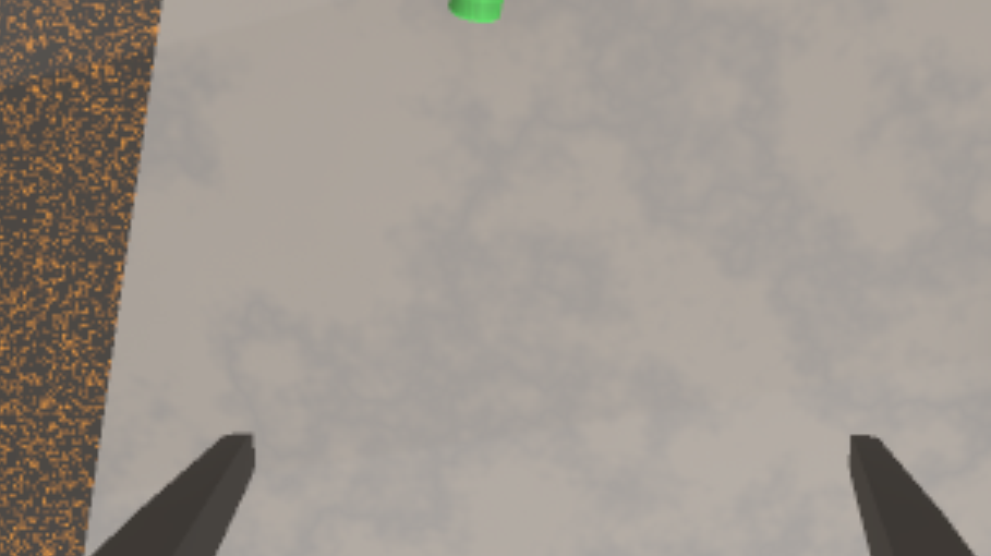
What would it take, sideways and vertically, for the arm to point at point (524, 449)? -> 18 millimeters left, then 94 millimeters down
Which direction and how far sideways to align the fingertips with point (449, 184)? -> 34 millimeters left
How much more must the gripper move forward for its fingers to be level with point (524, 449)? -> about 172 millimeters
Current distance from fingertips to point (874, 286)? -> about 189 millimeters
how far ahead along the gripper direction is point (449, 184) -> about 169 millimeters
